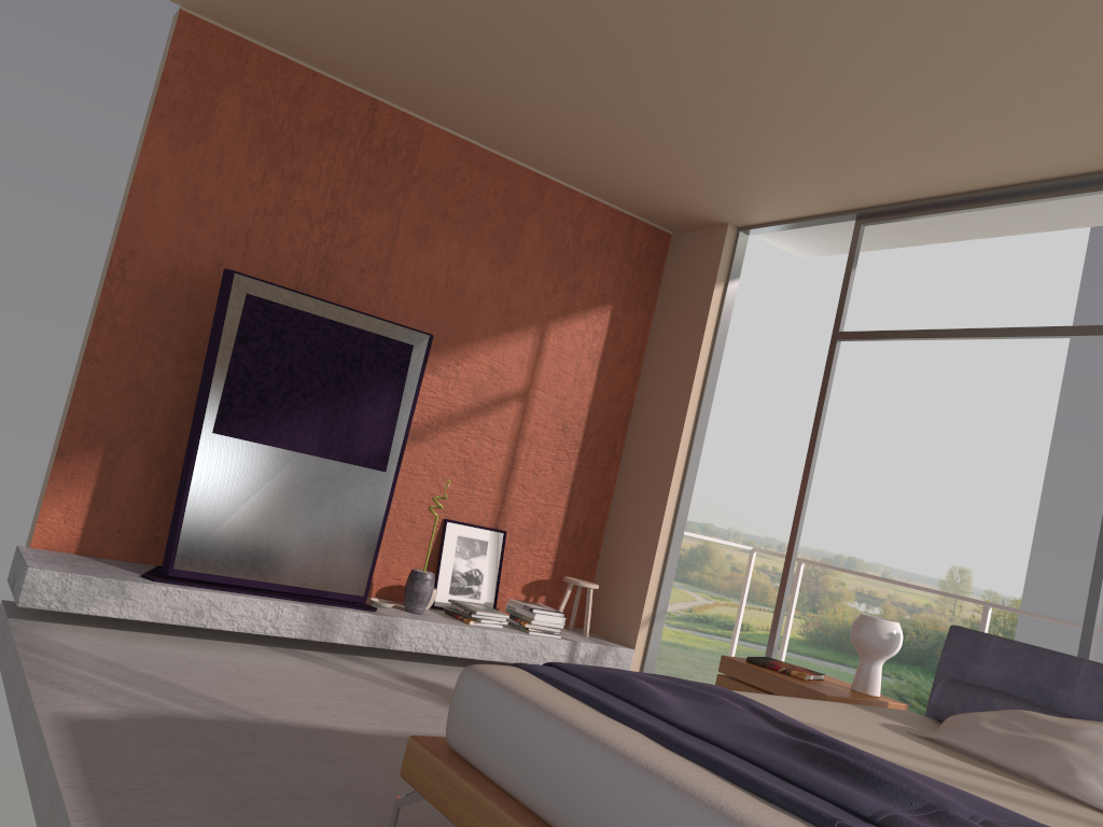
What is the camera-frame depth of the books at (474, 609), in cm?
577.2
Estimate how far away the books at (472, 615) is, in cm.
577.5
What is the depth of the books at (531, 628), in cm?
596.6
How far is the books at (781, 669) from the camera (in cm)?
440.2
